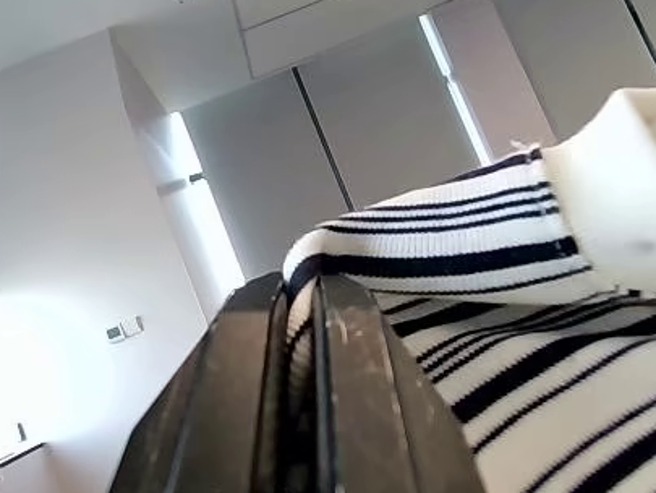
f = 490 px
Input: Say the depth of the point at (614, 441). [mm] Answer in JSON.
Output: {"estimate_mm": 96}
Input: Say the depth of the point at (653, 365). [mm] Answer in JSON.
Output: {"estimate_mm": 98}
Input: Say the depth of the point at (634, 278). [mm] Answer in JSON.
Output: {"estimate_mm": 98}
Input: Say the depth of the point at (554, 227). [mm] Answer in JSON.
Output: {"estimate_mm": 97}
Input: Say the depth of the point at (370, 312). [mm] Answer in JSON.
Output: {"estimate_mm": 73}
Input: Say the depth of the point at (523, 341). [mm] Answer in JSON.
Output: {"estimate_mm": 98}
